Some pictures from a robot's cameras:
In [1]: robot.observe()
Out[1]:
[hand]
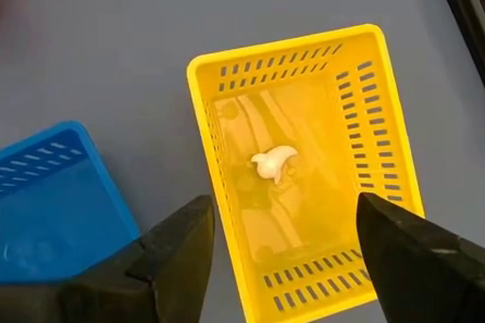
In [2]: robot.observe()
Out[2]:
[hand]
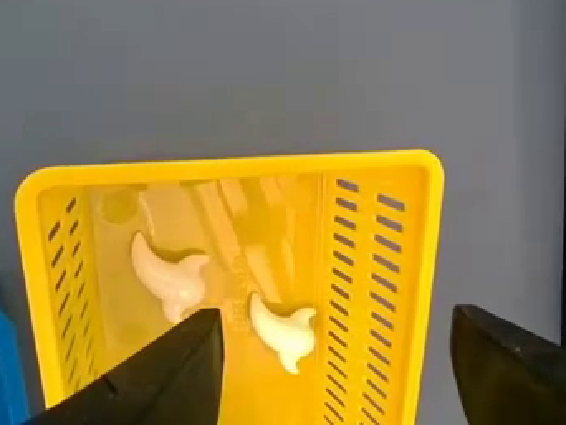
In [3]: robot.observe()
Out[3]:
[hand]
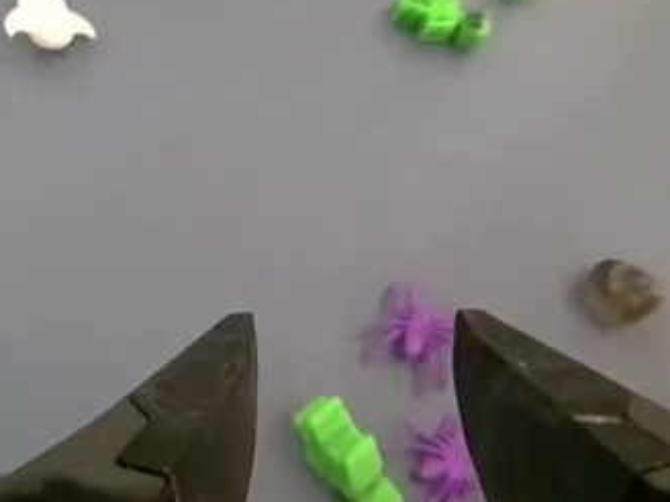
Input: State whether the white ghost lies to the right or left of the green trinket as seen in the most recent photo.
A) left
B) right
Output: A)
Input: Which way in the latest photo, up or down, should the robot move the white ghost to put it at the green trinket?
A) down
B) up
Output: A)
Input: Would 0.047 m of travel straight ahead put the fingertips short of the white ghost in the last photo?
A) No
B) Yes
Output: B)
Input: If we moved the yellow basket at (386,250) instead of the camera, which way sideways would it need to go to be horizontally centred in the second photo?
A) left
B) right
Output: A)
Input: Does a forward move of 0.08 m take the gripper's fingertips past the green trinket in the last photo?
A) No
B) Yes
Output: B)
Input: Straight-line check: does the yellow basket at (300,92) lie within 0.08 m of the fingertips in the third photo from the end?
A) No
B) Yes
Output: A)
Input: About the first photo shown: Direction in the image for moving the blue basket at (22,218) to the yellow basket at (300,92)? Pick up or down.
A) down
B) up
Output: B)
